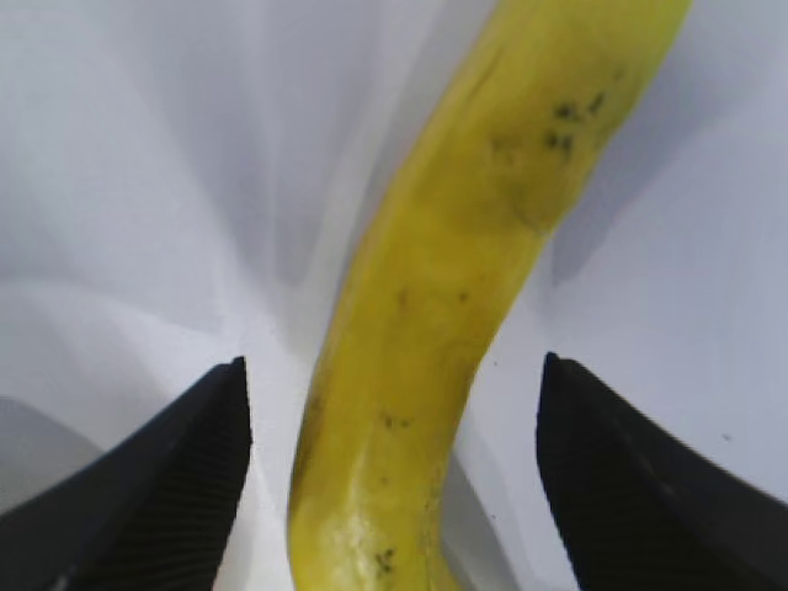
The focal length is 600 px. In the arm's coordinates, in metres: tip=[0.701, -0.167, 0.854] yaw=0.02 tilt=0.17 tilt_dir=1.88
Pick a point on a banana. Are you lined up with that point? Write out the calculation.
Banana: pixel (557, 70)
Where the gripper would land: (390, 399)
Gap right in the picture ≈ 0.028 m
Gap up in the picture ≈ 0.062 m
Picture right, in the arm's axes = (cos(yaw), sin(yaw)) = (cos(0.02), sin(0.02)) = (1.000, 0.020)
Picture up, in the arm's axes = (-sin(yaw), cos(yaw)) = (-0.020, 1.000)
Move = gap right × picture right + gap up × picture up = 0.028 × (1.000, 0.020) + 0.062 × (-0.020, 1.000) = (0.027, 0.063) m
Target = tip + move = (0.701, -0.167) + (0.027, 0.063) = (0.728, -0.104) m
Distance to move = √(0.027² + 0.063²) = 0.069 m
Lined up (within 0.02 m)? 0.069 ≥ 0.02, so no
